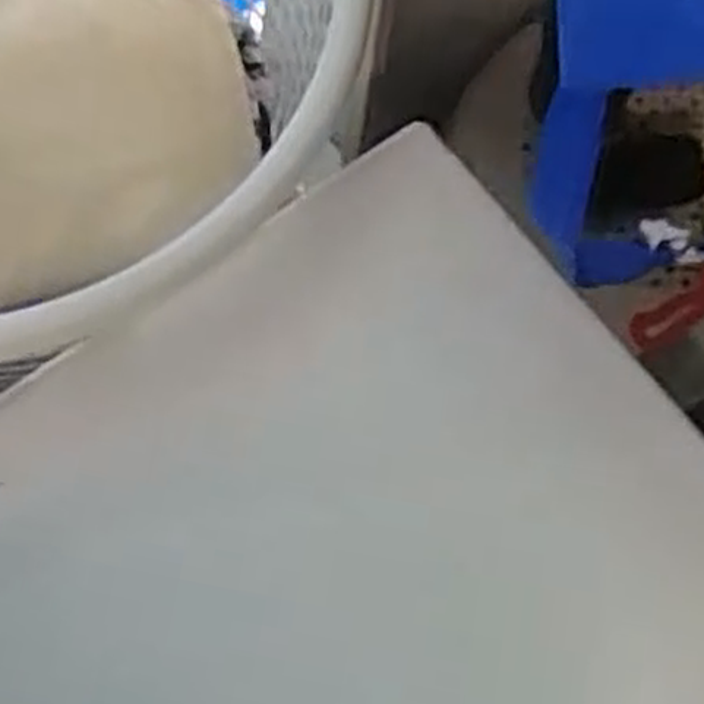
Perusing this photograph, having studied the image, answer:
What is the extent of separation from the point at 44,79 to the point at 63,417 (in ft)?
0.89

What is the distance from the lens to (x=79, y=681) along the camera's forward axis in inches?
22.70

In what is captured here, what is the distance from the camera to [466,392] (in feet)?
1.96

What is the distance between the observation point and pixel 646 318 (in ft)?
2.81

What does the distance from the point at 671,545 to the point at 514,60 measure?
18.14 inches

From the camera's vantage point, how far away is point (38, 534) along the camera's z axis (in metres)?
0.58

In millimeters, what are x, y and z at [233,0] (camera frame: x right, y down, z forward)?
(-87, -256, 836)

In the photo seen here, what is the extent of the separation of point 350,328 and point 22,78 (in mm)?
302

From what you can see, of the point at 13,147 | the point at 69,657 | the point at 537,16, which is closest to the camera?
the point at 69,657

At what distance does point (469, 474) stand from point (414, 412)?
44 mm

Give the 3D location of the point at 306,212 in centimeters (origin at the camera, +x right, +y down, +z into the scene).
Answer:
(-2.5, -7.6, 62.1)

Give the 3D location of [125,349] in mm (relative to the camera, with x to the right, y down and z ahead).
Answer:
(-118, -1, 582)

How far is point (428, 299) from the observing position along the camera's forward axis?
0.61 meters

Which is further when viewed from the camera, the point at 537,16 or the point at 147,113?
the point at 537,16

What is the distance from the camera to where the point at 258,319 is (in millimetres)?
599

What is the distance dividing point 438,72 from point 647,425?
45.6 cm

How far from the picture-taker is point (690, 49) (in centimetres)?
43.9

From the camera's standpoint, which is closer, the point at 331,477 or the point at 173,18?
the point at 331,477

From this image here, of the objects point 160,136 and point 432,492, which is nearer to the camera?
point 432,492

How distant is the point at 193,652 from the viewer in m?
0.58

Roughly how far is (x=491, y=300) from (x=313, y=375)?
104 mm

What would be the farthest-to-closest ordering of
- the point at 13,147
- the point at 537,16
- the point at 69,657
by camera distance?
the point at 537,16 > the point at 13,147 > the point at 69,657

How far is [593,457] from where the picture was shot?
0.58 meters
